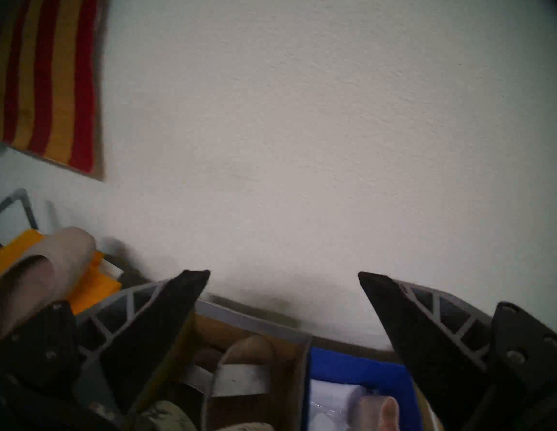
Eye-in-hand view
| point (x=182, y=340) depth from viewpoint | 0.319 m |
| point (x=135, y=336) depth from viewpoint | 0.066 m |
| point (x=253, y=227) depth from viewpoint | 0.318 m |
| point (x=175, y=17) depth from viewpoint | 0.199 m |
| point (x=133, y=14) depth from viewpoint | 0.198 m |
